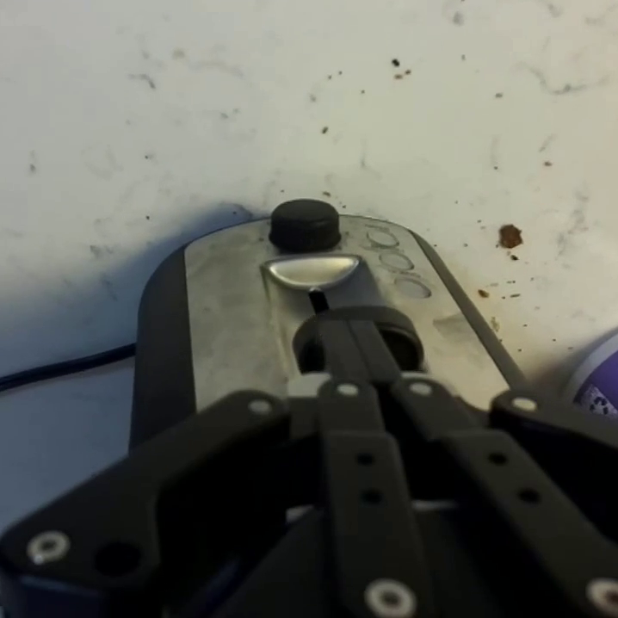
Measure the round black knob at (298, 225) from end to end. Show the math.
Actual span ≈ 2.9 cm
Edge pixels: (271, 225), (338, 225)
Apparent span = 338 − 271 = 67 px
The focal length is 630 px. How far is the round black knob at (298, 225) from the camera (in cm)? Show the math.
Distance = focal length × actual span ÷ apparent span = 630 × 2.9 ÷ 67 = 27.3 cm
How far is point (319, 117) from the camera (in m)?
0.283
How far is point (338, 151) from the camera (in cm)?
29.1
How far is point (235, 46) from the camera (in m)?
0.266
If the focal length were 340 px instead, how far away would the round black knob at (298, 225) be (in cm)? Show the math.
Distance = focal length × actual span ÷ apparent span = 340 × 2.9 ÷ 67 = 14.7 cm
